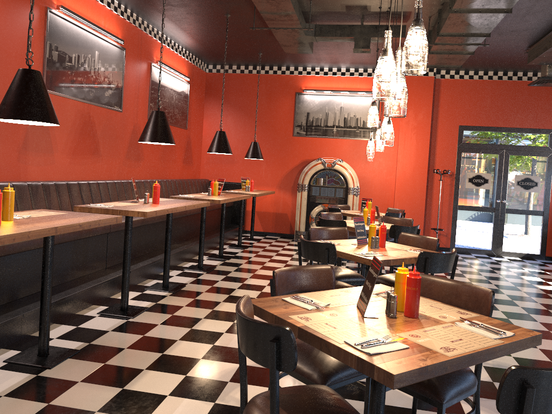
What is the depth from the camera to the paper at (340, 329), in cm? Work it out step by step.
Edges: (290, 315), (389, 334)
Actual size parallel to the image plane ≈ 43.2 cm
Size in pixels = √((389 - 290)² + (334 - 315)²) = 101 px
Focal length ≈ 480 px
Depth = focal length · actual size / size in pixels = 480 · 43.2 / 101 = 205.3 cm
